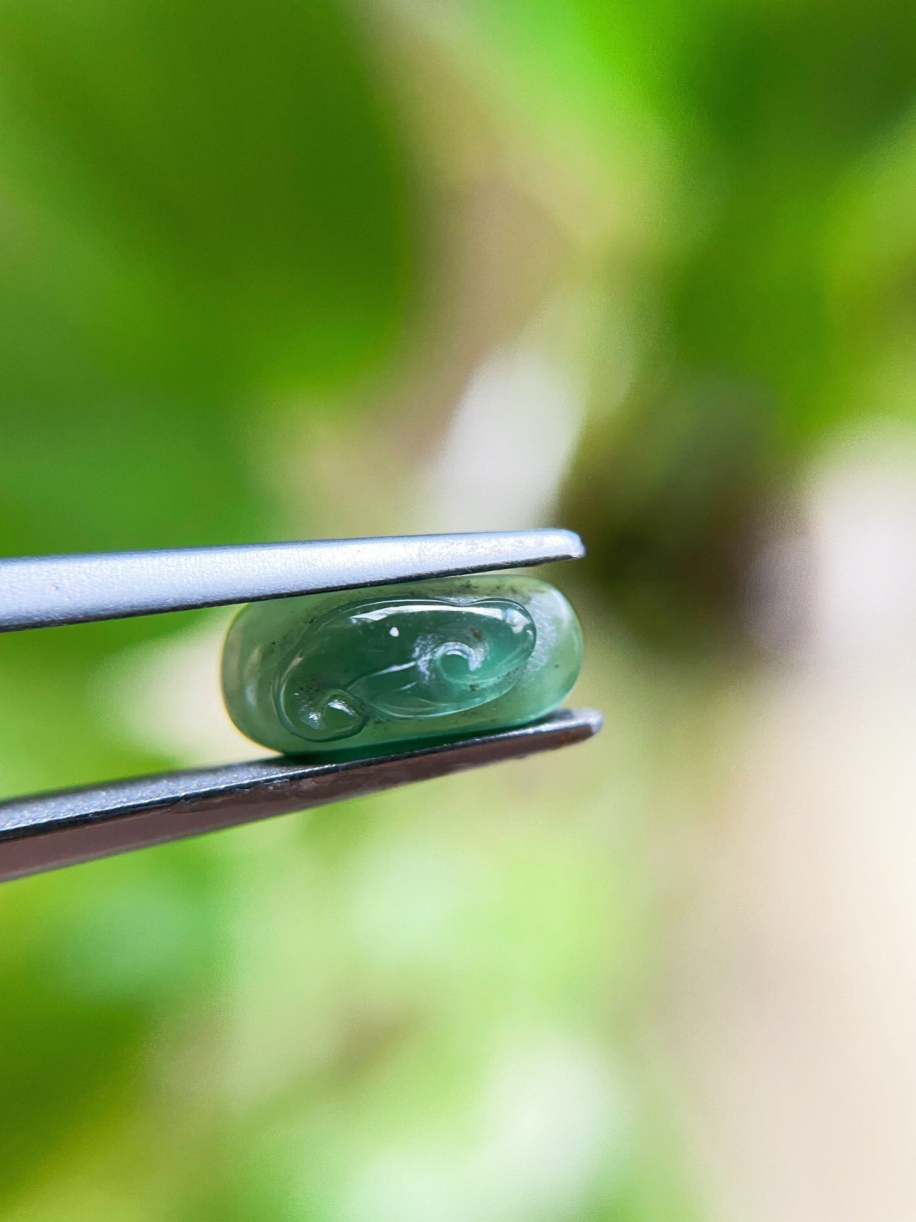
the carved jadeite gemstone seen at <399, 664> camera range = 3.6 centimetres
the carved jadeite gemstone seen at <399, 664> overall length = 1.2 centimetres
